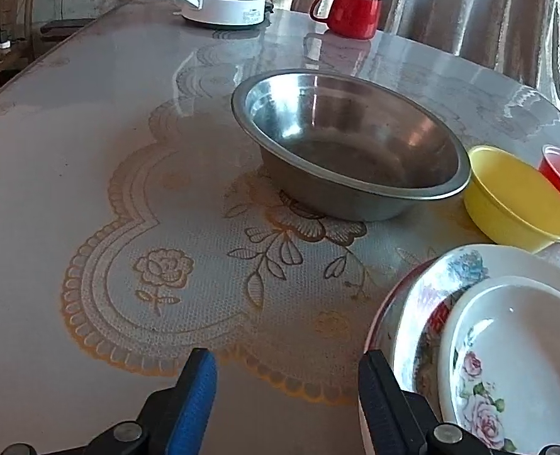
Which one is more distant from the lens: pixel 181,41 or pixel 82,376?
pixel 181,41
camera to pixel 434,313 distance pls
17.3 cm
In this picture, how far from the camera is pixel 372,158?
30.6 cm
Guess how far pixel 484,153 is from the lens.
30.7 cm
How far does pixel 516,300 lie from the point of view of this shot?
19.8 cm
